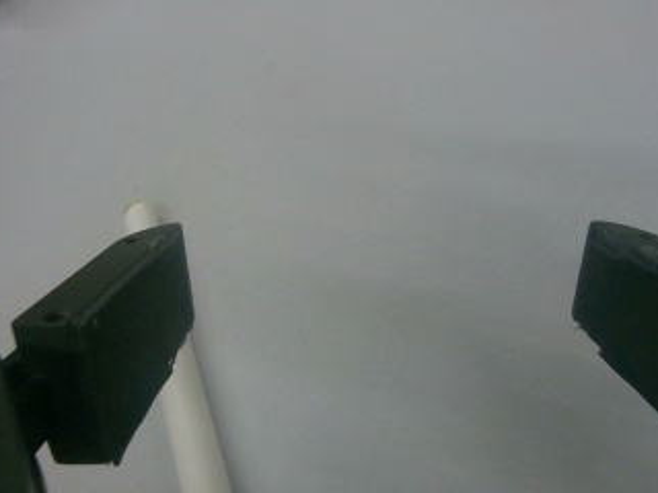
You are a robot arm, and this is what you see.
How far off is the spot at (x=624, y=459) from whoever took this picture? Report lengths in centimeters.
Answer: Approximately 10.6 centimeters
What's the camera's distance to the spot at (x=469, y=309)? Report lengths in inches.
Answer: Approximately 5.2 inches
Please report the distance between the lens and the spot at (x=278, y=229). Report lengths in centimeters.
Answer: Approximately 16.3 centimeters
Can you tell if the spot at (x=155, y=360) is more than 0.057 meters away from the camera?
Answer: Yes
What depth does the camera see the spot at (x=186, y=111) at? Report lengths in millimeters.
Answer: Approximately 205 millimeters
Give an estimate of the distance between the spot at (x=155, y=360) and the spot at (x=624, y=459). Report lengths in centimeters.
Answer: Approximately 11.2 centimeters
